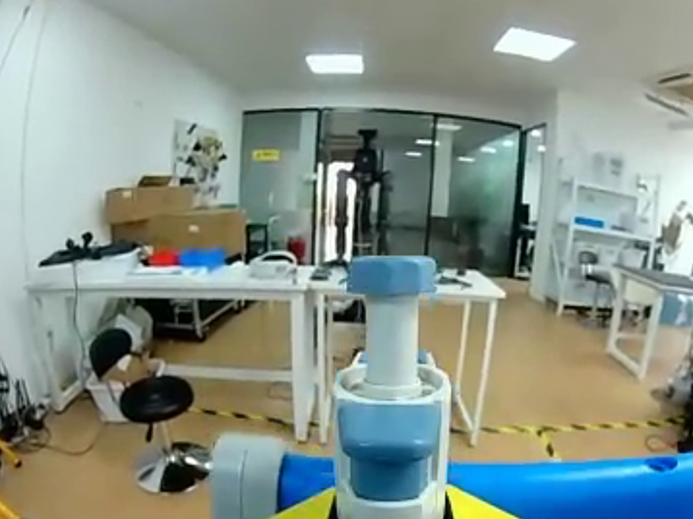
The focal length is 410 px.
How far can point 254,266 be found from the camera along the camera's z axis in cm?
169.4

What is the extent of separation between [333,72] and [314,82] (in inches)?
19.87

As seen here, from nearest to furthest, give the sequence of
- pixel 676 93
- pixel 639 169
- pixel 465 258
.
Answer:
1. pixel 676 93
2. pixel 639 169
3. pixel 465 258

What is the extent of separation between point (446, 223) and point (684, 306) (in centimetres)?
336.3

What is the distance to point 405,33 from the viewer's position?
10.975ft

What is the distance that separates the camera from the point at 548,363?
2.679 m

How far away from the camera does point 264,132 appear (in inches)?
223.87

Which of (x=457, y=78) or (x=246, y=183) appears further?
(x=246, y=183)

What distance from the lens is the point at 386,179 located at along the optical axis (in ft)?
9.970

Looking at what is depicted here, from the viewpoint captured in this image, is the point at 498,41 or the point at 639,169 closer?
the point at 498,41

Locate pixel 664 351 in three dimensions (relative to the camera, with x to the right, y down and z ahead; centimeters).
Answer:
(291.4, 71.3, 288.2)

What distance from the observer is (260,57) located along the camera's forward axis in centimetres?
407.5

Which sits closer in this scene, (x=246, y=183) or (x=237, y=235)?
(x=237, y=235)

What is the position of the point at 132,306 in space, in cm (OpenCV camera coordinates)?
(-155.6, 27.6, 268.7)

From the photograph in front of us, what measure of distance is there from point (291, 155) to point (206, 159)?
150.4cm

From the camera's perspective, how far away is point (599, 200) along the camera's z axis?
3.952 m

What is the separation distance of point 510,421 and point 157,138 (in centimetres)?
363.5

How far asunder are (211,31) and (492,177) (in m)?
4.065

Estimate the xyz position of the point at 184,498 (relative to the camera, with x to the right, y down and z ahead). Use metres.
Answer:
(-0.667, 0.897, 1.327)

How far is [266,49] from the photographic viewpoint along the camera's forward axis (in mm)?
3820

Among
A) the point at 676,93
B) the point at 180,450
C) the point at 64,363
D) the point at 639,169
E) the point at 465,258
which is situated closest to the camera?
the point at 180,450

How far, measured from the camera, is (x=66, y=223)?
230.9 centimetres

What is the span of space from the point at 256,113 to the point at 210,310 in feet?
11.696
